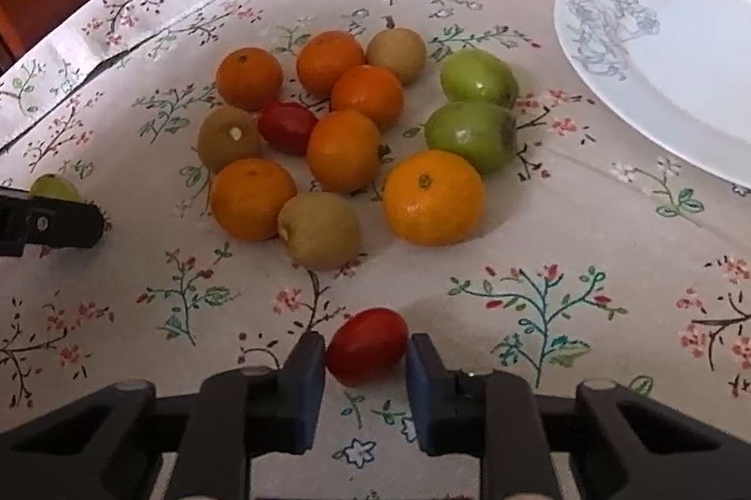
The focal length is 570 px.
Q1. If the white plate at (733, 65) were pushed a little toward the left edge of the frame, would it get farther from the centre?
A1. no

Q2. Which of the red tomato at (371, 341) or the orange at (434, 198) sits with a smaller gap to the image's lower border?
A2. the red tomato

